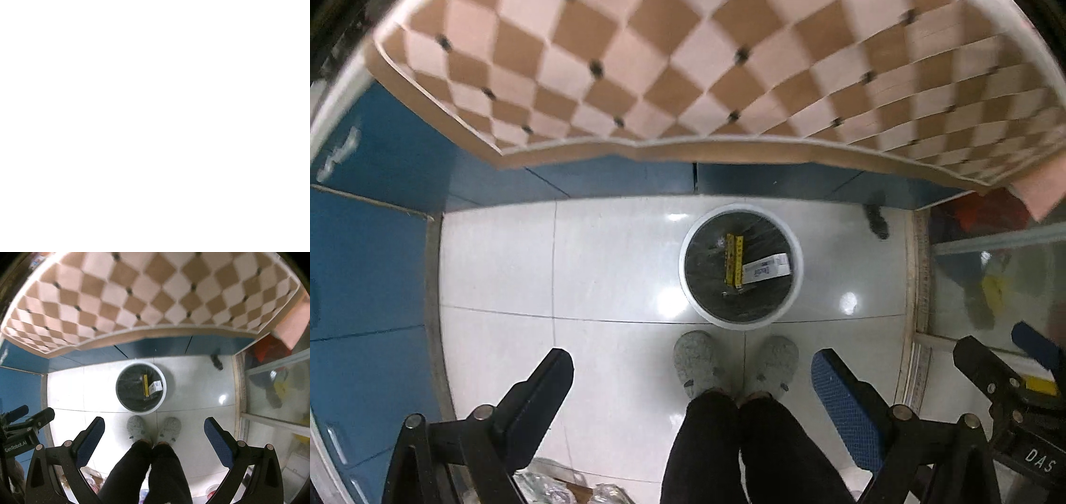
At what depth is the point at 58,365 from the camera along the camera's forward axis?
26.72 inches

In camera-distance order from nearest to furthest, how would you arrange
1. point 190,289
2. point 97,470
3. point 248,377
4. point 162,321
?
1. point 190,289
2. point 162,321
3. point 248,377
4. point 97,470

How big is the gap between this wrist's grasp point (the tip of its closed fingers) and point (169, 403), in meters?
0.653

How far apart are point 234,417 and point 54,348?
1.092m

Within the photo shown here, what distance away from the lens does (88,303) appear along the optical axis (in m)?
0.173

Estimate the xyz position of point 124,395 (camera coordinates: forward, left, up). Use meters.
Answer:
(0.623, 0.160, -0.061)

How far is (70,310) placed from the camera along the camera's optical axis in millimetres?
172

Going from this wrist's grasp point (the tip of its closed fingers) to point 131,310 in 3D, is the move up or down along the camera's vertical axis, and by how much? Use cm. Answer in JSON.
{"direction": "up", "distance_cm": 19.3}

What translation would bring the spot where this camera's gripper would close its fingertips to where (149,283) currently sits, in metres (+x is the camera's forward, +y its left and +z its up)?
(0.020, 0.009, 0.207)

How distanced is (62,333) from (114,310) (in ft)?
0.562

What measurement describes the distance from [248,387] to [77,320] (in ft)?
3.152

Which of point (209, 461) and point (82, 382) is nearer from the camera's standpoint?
point (209, 461)

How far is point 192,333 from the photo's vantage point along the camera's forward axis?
315 mm

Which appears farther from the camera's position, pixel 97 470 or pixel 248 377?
pixel 97 470

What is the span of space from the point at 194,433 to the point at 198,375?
39.0 cm

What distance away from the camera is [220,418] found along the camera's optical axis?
0.721 meters

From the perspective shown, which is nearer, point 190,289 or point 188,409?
point 190,289

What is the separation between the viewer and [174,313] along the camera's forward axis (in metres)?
0.232

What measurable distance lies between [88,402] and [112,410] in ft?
0.742

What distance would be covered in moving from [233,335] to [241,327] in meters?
0.045

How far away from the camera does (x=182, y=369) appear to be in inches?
30.24

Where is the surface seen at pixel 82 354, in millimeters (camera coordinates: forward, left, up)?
(563, 399, 160)

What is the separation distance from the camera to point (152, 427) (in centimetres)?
77.3

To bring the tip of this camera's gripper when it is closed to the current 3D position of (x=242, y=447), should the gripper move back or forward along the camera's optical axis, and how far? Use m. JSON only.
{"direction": "back", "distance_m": 0.069}

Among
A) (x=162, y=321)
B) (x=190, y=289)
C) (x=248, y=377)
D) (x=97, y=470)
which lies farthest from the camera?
(x=97, y=470)

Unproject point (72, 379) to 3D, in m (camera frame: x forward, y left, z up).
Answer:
(0.859, 0.713, 0.038)

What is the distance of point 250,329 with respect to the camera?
9.59 inches
